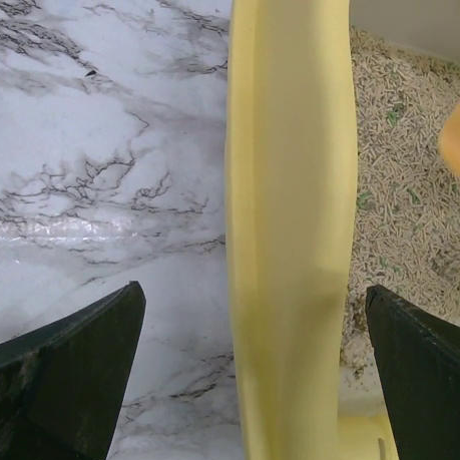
With respect to the gripper tips, the lateral displacement of the beige litter is 13 centimetres right.
The along-axis distance from the fingertips to the beige litter works out to 12 centimetres.
